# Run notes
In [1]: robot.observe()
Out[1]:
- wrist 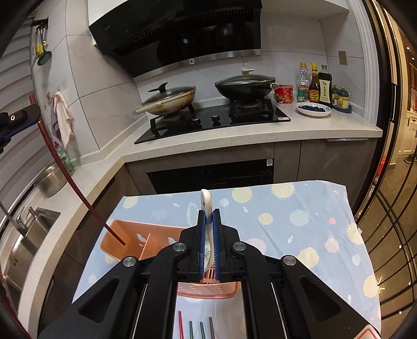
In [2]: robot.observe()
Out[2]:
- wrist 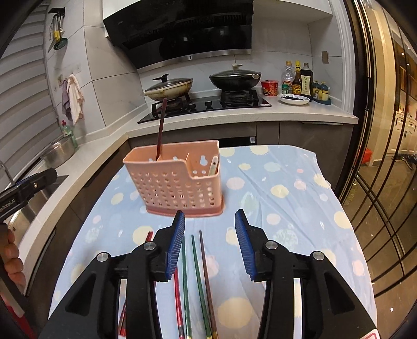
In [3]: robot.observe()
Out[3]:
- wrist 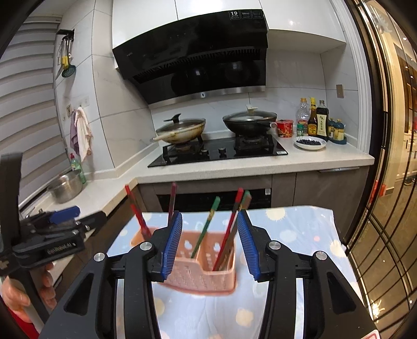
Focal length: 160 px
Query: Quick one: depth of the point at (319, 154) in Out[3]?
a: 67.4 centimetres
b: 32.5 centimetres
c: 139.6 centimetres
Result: a: 67.4 centimetres
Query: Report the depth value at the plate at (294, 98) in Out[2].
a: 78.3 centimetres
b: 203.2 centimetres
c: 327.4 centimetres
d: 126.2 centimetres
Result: a: 78.3 centimetres
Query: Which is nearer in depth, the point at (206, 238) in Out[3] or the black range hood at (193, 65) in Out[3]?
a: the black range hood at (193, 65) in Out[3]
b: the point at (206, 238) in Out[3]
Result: b: the point at (206, 238) in Out[3]
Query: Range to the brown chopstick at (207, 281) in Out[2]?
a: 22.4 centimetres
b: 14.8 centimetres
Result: a: 22.4 centimetres
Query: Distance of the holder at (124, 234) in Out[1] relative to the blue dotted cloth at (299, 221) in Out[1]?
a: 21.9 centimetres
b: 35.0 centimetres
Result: b: 35.0 centimetres
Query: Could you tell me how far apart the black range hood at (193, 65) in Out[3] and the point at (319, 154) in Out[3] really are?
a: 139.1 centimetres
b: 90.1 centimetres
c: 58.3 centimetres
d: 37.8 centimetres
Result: b: 90.1 centimetres
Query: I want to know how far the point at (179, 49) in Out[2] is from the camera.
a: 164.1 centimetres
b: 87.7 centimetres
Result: b: 87.7 centimetres
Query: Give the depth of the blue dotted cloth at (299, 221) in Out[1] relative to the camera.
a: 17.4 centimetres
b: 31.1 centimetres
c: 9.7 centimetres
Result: b: 31.1 centimetres
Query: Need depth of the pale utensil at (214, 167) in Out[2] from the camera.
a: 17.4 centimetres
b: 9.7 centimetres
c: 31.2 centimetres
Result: c: 31.2 centimetres
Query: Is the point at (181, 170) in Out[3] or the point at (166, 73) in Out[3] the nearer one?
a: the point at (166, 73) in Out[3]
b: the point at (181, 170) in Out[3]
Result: b: the point at (181, 170) in Out[3]
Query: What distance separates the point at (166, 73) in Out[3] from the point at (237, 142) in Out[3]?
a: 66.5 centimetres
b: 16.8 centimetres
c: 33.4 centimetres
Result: a: 66.5 centimetres
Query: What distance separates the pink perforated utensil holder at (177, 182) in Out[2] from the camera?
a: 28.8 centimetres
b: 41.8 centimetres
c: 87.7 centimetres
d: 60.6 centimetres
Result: a: 28.8 centimetres
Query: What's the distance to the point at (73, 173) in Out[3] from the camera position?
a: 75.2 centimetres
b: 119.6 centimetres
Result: a: 75.2 centimetres
